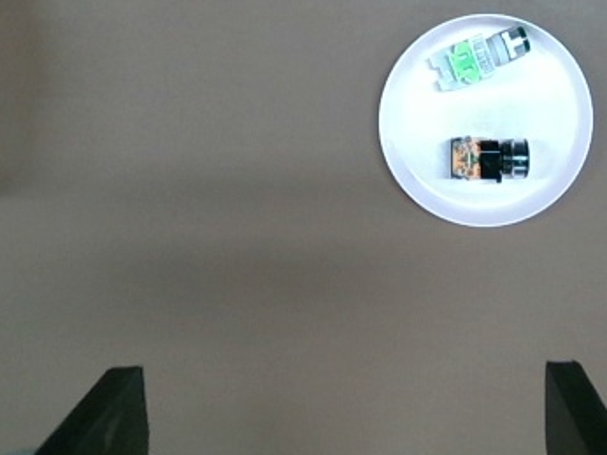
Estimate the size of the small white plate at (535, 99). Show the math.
Actual span ~ 18.4 cm
Edges: (379, 120), (592, 120)
Span in the image = 592 - 379 = 213 px
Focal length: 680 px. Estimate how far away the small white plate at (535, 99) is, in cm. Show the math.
Distance = focal length * actual span / span in the image = 680 * 18.4 / 213 = 58.7 cm
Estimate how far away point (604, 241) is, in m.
0.61
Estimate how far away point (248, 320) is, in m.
0.62
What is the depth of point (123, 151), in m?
0.61
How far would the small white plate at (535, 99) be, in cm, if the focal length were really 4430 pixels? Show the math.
Distance = focal length * actual span / span in the image = 4430 * 18.4 / 213 = 382.7 cm
